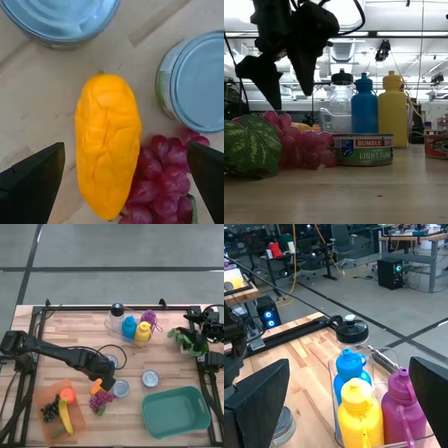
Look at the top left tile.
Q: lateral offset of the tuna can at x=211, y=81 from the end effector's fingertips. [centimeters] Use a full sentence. The left/right displacement of the tuna can at x=211, y=81 relative to the tool tip is 7.5 centimeters to the right.
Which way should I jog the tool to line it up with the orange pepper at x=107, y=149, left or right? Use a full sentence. With respect to the fingers, the orange pepper at x=107, y=149 is located on the left.
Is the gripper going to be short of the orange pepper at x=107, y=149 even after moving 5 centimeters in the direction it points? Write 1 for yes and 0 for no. 0
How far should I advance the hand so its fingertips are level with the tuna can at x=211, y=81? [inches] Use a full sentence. Looking down the gripper's axis, the fingertips are behind the tuna can at x=211, y=81 by 2.8 inches.
